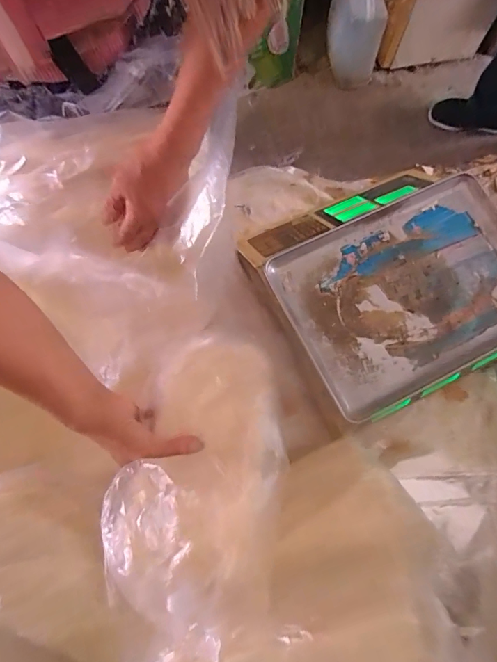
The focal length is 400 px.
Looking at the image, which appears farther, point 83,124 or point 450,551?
point 83,124

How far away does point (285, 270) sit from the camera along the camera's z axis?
52.0 cm

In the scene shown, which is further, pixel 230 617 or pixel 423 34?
pixel 423 34

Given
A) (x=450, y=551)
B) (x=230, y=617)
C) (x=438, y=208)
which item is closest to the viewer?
(x=230, y=617)

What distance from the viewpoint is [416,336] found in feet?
1.65

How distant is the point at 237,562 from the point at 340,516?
12.0cm

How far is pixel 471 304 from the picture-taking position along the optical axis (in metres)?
0.52

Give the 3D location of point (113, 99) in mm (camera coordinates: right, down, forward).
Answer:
(-172, -295, 503)

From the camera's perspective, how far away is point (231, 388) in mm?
459

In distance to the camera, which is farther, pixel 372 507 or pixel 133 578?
pixel 372 507

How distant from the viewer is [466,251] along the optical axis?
536 millimetres

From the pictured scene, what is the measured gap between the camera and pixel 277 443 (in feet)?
1.46

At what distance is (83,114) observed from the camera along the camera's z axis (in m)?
0.50

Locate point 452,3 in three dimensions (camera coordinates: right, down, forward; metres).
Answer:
(0.566, -0.908, 1.072)

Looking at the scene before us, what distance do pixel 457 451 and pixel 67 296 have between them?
55.0 cm

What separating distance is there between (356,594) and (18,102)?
0.70 meters

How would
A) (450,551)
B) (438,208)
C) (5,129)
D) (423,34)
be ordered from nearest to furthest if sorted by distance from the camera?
(450,551) → (5,129) → (438,208) → (423,34)

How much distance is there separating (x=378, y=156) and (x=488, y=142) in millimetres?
357

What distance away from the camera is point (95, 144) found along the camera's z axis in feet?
1.67

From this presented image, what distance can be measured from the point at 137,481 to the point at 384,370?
1.021ft

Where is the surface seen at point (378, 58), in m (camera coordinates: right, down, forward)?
(0.405, -0.850, 1.216)

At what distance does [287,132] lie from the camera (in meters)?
1.28

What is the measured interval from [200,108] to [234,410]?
31.5 centimetres
